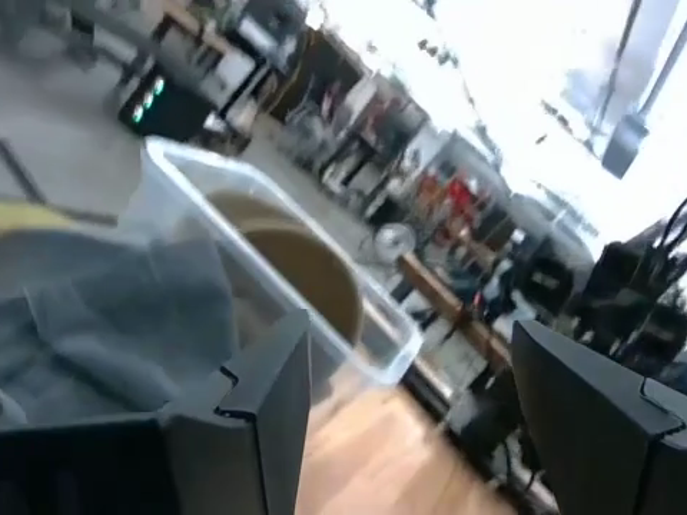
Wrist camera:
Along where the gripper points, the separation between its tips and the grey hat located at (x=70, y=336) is 14 cm.
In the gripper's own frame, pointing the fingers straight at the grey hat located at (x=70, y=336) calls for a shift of 20 cm left and 8 cm down.
